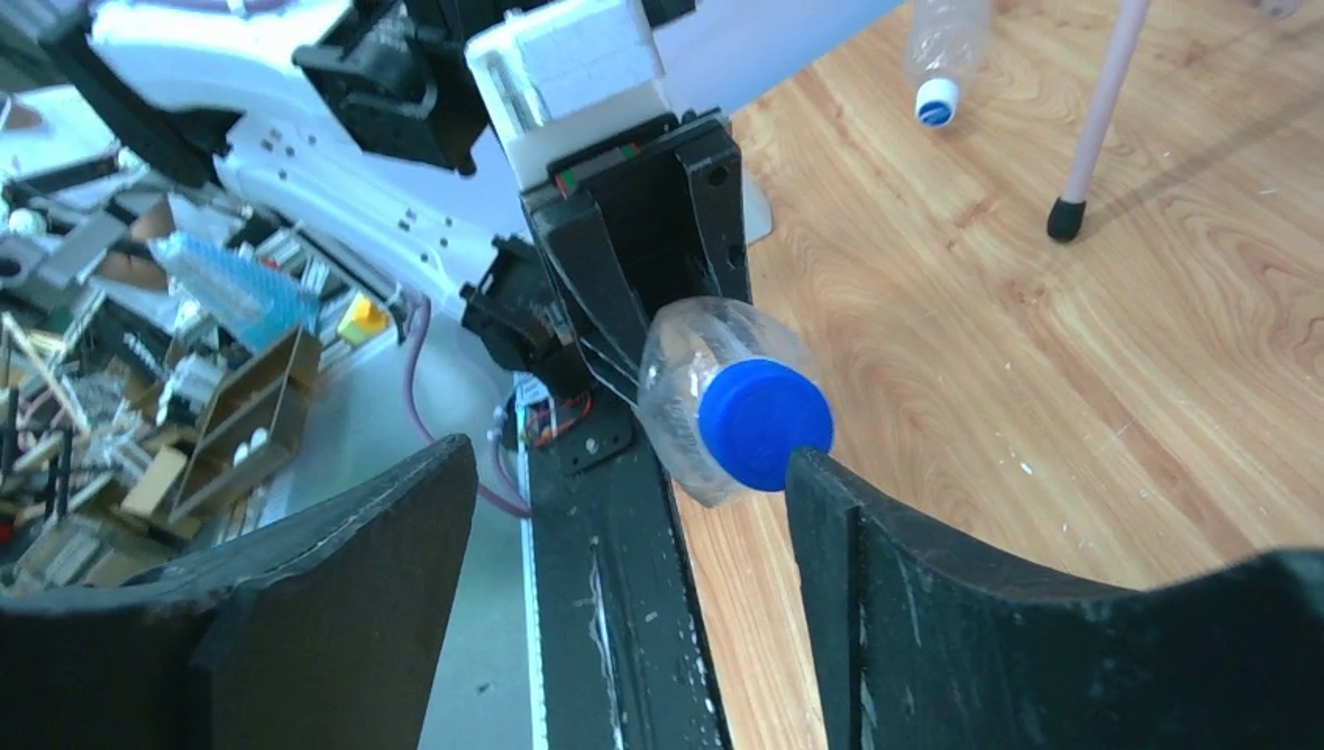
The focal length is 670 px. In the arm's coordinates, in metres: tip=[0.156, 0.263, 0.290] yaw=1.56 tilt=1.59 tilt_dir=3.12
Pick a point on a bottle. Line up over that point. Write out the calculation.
Bottle: pixel (733, 407)
Where the gripper would land: (917, 725)
Error right in the picture ≈ 0.021 m (measured parallel to the ground, though from here the point appears left of the landing spot)
Error up in the picture ≈ 0.011 m
Picture right, in the arm's axes = (cos(yaw), sin(yaw)) = (cos(1.56), sin(1.56)) = (0.011, 1.000)
Picture up, in the arm's axes = (-sin(yaw), cos(yaw)) = (-1.000, 0.011)
Move = error right × picture right + error up × picture up = 0.021 × (0.011, 1.000) + 0.011 × (-1.000, 0.011) = (-0.011, 0.021) m
New position = tip + move = (0.156, 0.263) + (-0.011, 0.021) = (0.145, 0.284) m
Distance to move = √((-0.011)² + 0.021²) = 0.024 m
Lined up before the move (within 0.02 m)? 0.024 ≥ 0.02, so no
